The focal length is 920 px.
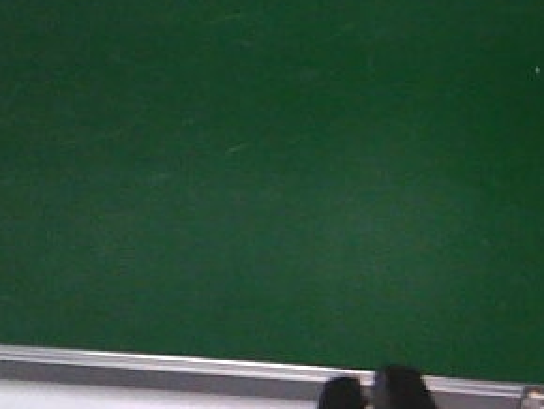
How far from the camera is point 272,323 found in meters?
0.26

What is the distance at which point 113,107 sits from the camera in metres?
0.29

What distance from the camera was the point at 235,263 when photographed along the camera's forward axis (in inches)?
10.61

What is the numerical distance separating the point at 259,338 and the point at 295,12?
0.342ft

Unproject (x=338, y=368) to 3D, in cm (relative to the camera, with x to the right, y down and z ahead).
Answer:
(1.8, 4.5, 25.4)

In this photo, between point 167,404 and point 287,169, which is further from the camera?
point 167,404

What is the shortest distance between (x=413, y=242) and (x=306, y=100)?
5.6 centimetres

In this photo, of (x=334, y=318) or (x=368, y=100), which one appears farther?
(x=368, y=100)

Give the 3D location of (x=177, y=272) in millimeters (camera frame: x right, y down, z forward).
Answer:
(-27, 20, 272)

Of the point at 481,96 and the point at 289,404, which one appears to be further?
the point at 289,404

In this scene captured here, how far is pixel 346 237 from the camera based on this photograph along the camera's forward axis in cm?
26.6

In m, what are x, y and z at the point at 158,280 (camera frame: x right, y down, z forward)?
(-0.032, 0.022, 0.272)

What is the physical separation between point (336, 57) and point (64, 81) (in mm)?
86

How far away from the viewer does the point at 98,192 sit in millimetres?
285

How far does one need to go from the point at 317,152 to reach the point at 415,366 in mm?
70

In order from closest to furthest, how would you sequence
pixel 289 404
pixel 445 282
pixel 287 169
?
pixel 445 282, pixel 287 169, pixel 289 404

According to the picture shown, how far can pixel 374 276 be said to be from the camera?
26.0 cm

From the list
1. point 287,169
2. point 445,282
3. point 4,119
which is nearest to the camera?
point 445,282

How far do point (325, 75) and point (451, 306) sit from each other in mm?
82

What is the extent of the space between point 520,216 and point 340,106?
0.06 metres

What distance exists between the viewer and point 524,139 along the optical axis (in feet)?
0.87

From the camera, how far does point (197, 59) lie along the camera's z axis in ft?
0.96

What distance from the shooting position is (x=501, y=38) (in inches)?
10.93
